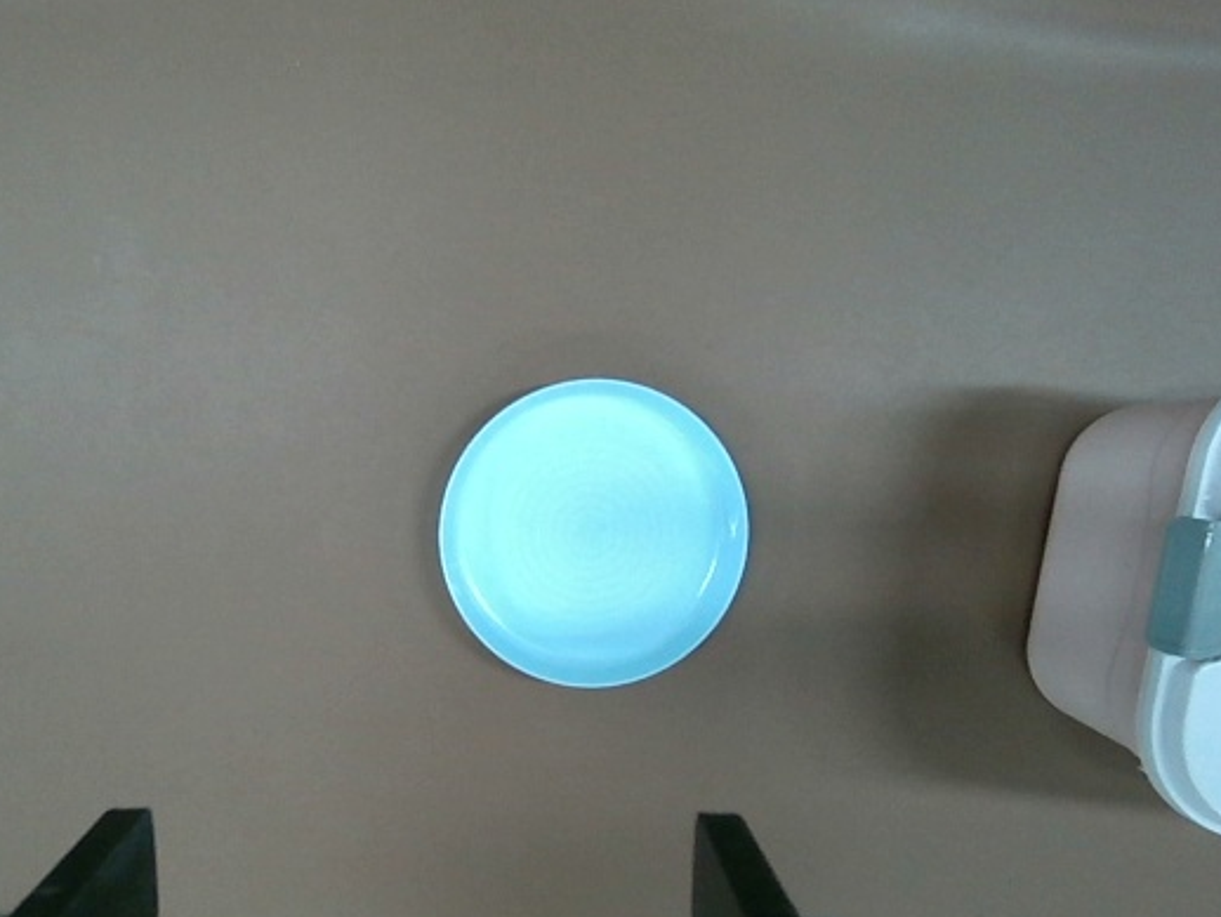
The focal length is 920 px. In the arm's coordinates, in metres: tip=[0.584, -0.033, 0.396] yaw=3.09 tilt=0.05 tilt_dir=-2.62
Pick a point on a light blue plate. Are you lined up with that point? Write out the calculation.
Light blue plate: at (592, 538)
Where the gripper would land: (440, 579)
Error right in the picture ≈ 0.094 m
Error up in the picture ≈ 0.024 m
Picture right, in the arm's axes = (cos(yaw), sin(yaw)) = (cos(3.09), sin(3.09)) = (-0.999, 0.052)
Picture up, in the arm's axes = (-sin(yaw), cos(yaw)) = (-0.052, -0.999)
Move = error right · picture right + error up · picture up = 0.094 · (-0.999, 0.052) + 0.024 · (-0.052, -0.999) = (-0.095, -0.019) m
Goal = tip + move = (0.584, -0.033) + (-0.095, -0.019) = (0.489, -0.052) m
Length of the move = √((-0.095)² + (-0.019)²) = 0.097 m
Lined up (within 0.02 m)? 0.097 ≥ 0.02, so no
